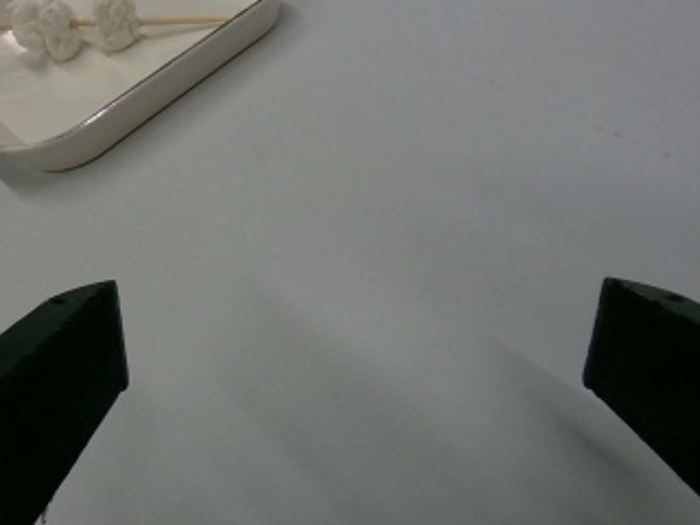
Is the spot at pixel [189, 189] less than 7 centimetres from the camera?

no

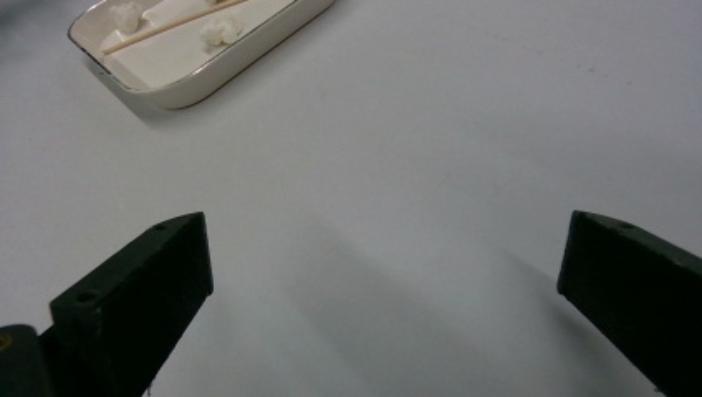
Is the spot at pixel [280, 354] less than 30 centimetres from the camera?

yes

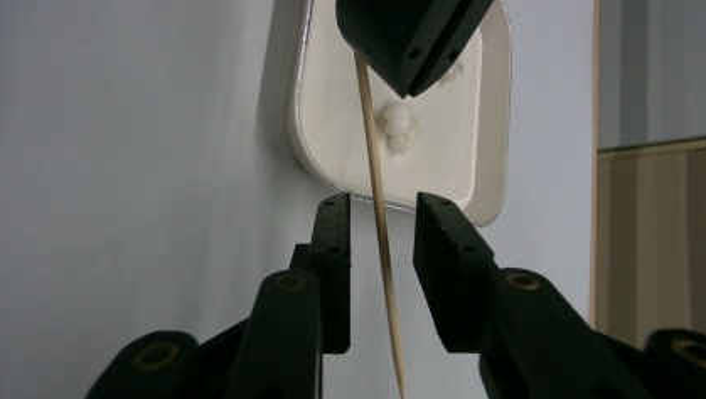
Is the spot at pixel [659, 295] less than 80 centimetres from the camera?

no

